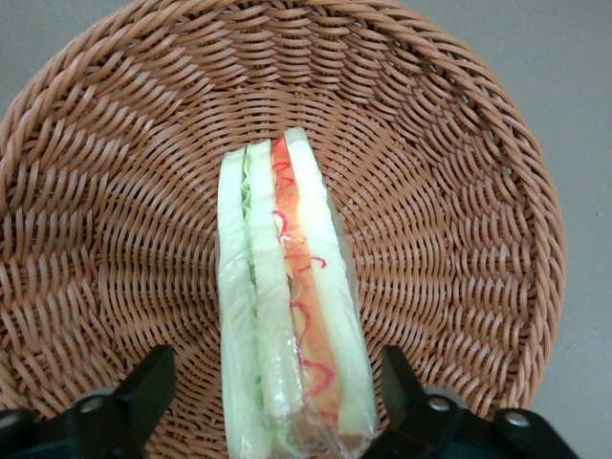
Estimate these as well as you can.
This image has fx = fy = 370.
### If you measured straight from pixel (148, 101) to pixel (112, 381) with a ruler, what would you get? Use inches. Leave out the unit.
6.3

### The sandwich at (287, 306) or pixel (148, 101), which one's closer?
sandwich at (287, 306)

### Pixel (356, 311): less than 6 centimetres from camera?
No.

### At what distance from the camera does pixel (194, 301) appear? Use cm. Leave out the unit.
22.4

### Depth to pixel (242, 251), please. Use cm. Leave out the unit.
14.7

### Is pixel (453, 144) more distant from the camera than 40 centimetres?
No.

